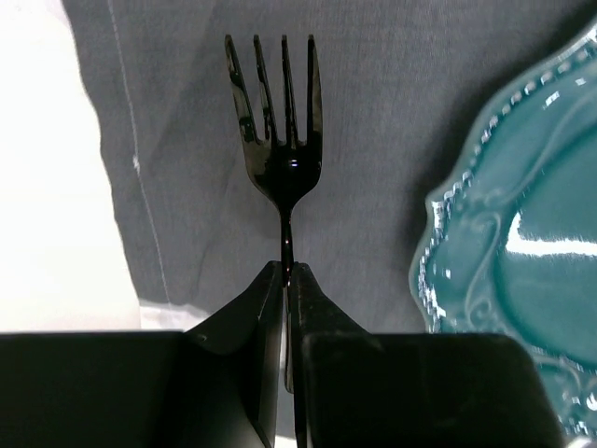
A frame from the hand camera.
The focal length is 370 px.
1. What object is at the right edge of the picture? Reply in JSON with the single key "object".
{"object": "plate"}
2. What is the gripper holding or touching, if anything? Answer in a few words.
a black fork
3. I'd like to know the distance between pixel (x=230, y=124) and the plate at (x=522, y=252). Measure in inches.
5.2 inches.
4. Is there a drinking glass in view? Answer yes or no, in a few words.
No, there isn't one.
